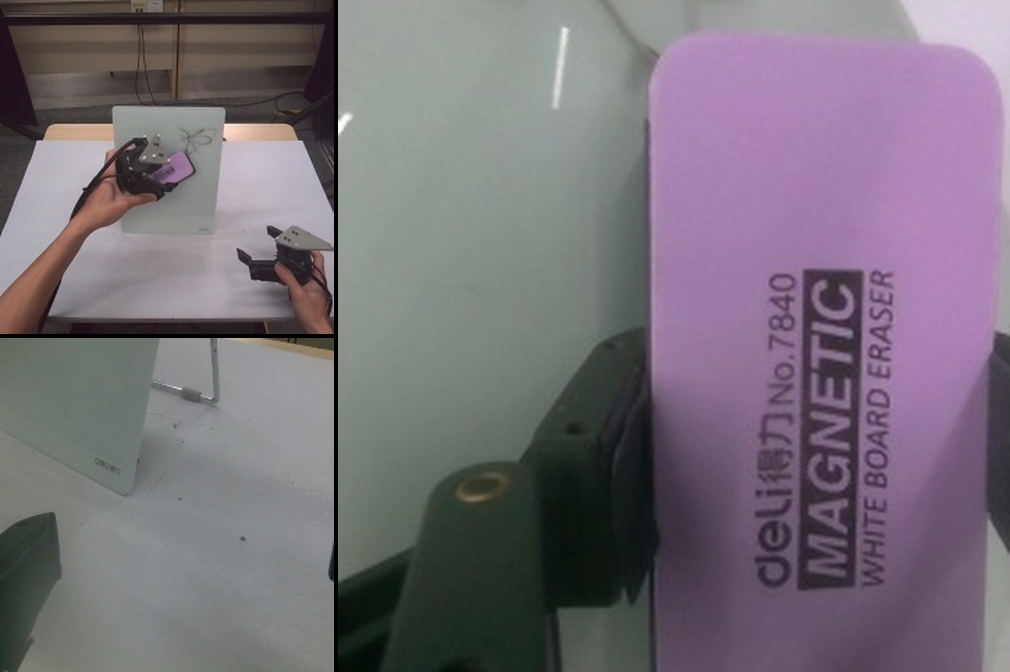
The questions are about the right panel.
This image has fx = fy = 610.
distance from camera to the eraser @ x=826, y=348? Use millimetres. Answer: roughly 84 millimetres
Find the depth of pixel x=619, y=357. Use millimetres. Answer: roughly 93 millimetres
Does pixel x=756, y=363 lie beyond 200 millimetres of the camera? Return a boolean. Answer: false
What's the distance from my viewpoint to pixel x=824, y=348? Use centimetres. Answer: roughly 8.4 centimetres
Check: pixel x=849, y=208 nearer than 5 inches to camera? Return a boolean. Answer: true
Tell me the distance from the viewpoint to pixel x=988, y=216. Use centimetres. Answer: roughly 8.2 centimetres
